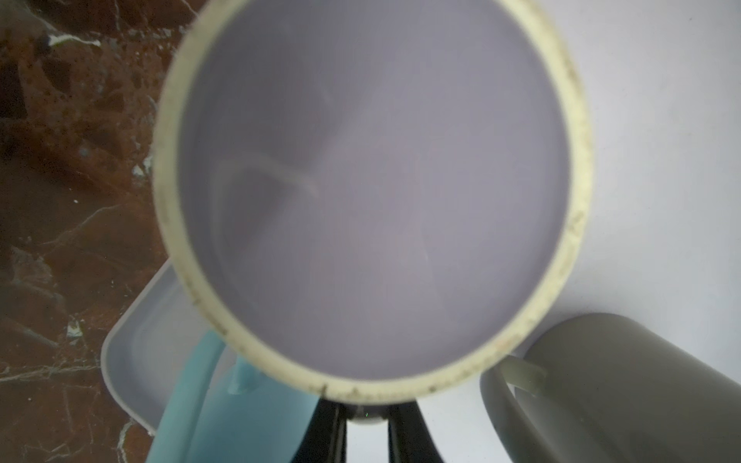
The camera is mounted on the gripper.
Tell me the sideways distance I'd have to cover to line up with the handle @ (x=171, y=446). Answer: That's 2.6 in to the left.
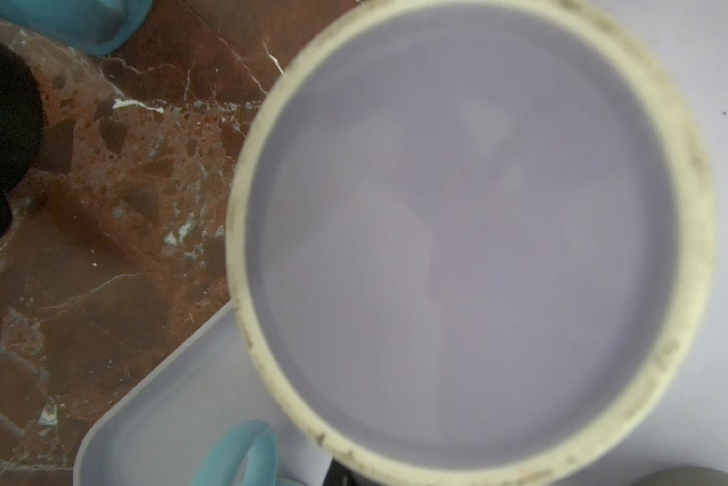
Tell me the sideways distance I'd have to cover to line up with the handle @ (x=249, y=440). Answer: That's 1.9 in to the left.
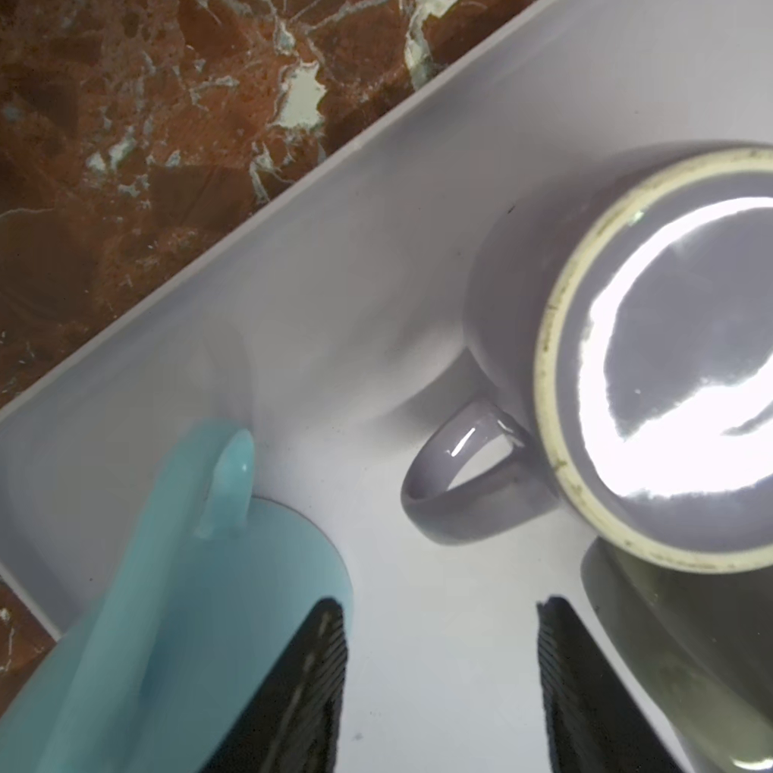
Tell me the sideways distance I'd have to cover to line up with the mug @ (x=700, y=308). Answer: That's 1.8 in to the right.
